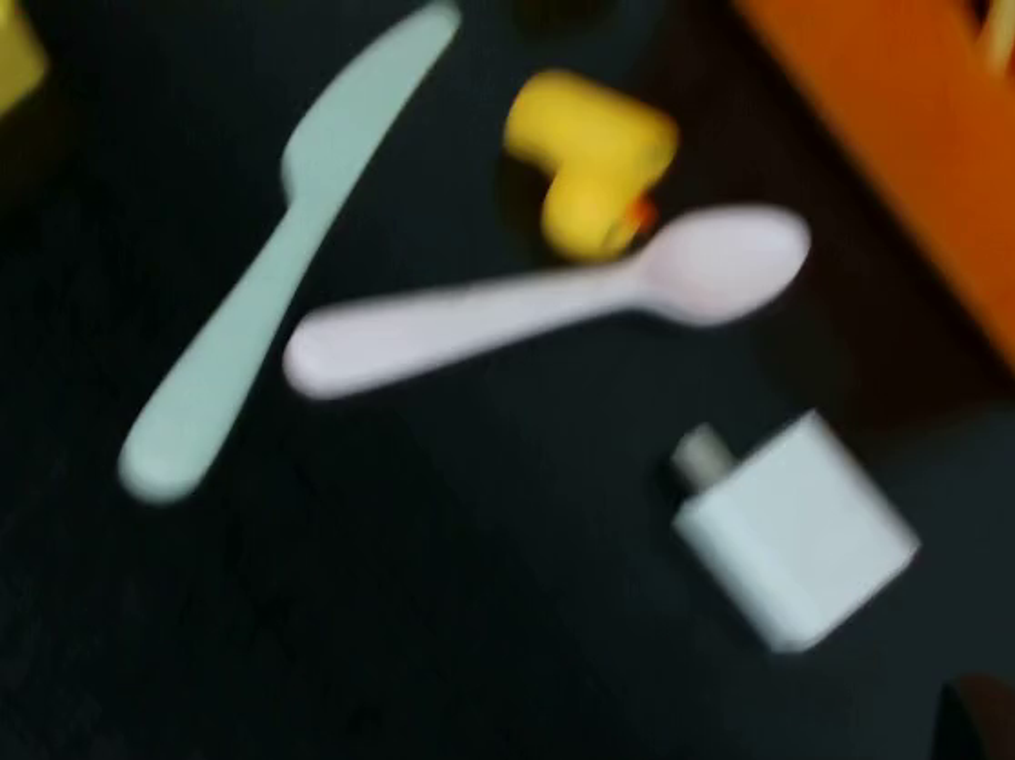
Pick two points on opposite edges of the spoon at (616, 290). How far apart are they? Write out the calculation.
Physical size: about 17.5 cm
Endpoints: (285, 373), (807, 243)
Size in the image = sqrt((807 - 285)^2 + (373 - 243)^2) = 538 px
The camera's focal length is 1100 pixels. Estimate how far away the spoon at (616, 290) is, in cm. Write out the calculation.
Distance = focal length * physical size / size in the image = 1100 * 17.5 / 538 = 35.8 cm
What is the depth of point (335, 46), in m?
0.345
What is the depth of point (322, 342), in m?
0.326
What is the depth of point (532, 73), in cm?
36.5
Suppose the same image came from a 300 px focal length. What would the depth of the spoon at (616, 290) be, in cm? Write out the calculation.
Distance = focal length * physical size / size in the image = 300 * 17.5 / 538 = 9.8 cm
